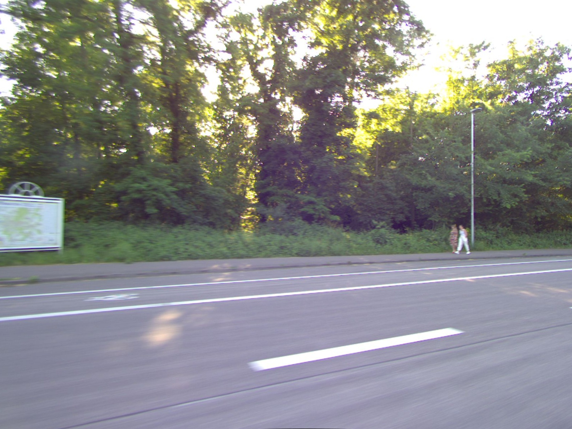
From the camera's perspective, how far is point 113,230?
16585mm

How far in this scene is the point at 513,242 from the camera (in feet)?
74.9

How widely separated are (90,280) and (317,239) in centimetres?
1055

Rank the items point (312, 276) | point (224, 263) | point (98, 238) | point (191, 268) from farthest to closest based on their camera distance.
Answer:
1. point (98, 238)
2. point (224, 263)
3. point (191, 268)
4. point (312, 276)

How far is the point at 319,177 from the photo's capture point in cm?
2145

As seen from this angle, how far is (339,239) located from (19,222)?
14.2 m

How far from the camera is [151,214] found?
18.7 meters

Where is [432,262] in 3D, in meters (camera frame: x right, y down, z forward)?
(6.06, 1.91, 14.18)

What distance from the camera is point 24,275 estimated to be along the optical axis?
35.7 ft

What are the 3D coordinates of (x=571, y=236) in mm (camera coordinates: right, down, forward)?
(22362, 1668, 26236)

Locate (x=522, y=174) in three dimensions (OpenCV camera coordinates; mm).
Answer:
(14941, -2418, 21429)

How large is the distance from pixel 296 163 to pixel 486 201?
47.0ft

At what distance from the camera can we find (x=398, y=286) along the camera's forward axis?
8091mm

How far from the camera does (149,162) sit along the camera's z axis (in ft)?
59.1

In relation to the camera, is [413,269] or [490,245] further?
[490,245]

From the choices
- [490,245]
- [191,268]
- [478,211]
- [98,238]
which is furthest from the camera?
[478,211]

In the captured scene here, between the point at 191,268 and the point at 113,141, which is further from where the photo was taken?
the point at 113,141

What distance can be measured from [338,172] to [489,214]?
12.6 m

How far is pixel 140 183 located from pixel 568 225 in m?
31.1

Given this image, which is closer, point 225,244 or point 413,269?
point 413,269

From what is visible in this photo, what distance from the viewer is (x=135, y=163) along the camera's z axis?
834 inches

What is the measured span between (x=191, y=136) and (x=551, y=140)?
83.6 ft

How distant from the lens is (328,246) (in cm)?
1827
